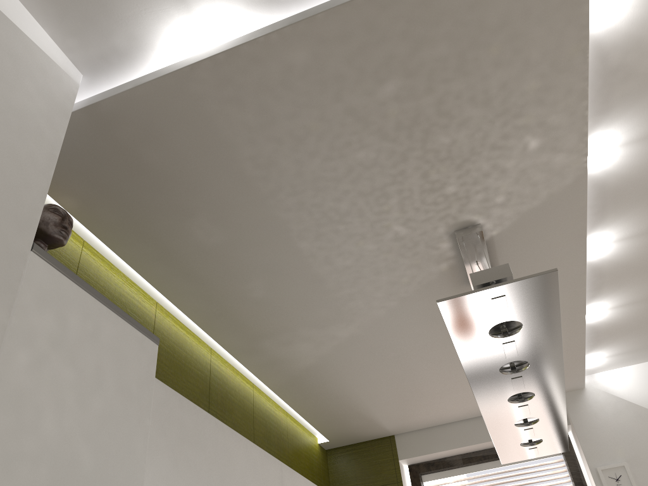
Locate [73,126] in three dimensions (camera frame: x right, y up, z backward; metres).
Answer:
(-0.80, 0.37, -1.80)

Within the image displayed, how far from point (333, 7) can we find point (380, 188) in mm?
764

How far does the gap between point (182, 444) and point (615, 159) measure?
1.99 m

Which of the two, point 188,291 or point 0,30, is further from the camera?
point 188,291

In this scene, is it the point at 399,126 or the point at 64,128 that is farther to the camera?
the point at 399,126

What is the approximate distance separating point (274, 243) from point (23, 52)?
1.16 metres

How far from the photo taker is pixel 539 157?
2103 mm

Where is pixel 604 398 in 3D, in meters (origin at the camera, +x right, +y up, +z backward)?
(1.92, -1.06, -3.84)

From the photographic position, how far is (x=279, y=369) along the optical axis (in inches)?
129

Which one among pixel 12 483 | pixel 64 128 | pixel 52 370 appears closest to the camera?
pixel 12 483

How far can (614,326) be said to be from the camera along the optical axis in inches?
134

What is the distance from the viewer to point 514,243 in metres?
2.51

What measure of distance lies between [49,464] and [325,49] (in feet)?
4.23

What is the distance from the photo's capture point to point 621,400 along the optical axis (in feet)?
12.4

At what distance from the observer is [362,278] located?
8.59 ft

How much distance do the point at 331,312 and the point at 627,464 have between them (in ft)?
7.45

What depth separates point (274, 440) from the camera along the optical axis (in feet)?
11.6

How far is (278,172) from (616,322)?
245 centimetres

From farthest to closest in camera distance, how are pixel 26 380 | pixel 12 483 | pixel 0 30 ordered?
pixel 0 30
pixel 26 380
pixel 12 483

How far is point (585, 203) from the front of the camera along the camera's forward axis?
92.0 inches

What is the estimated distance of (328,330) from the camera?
296 centimetres

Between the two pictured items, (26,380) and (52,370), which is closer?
(26,380)

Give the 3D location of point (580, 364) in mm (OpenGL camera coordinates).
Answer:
(1646, -781, -3600)
